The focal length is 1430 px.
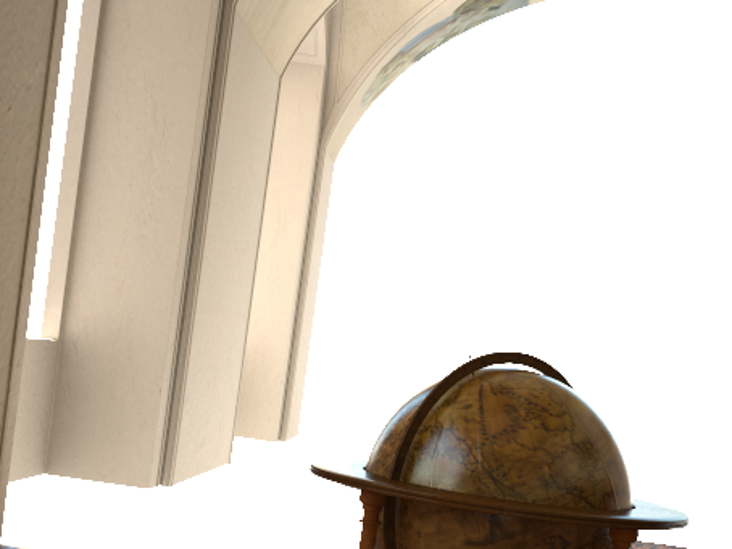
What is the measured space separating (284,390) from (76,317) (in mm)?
8218

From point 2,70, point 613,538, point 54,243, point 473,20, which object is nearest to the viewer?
point 613,538

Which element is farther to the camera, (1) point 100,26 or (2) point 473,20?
(2) point 473,20

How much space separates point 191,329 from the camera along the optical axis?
12.4m

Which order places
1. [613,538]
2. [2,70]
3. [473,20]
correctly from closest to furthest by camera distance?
[613,538]
[2,70]
[473,20]

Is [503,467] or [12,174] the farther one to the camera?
[12,174]

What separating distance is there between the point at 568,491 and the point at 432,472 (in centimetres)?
42

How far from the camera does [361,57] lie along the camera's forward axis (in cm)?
2006

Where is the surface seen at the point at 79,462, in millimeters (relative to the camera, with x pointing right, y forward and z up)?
(-2416, 11967, -1590)

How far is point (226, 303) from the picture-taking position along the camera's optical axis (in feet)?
46.1

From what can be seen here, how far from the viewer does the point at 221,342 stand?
14038 millimetres

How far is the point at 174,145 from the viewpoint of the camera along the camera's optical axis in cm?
1209

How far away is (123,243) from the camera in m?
12.1

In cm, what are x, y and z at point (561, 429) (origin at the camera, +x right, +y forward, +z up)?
(62, 447, -49)

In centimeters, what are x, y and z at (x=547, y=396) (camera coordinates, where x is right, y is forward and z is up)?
(58, 457, -39)

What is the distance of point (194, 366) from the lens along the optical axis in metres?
12.8

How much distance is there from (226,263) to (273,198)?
20.6 feet

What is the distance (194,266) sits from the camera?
12.4 metres

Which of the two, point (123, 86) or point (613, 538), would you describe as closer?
point (613, 538)

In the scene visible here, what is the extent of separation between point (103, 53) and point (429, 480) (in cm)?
848

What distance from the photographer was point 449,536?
4371mm

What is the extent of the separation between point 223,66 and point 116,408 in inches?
121

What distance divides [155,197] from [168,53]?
1.19 metres
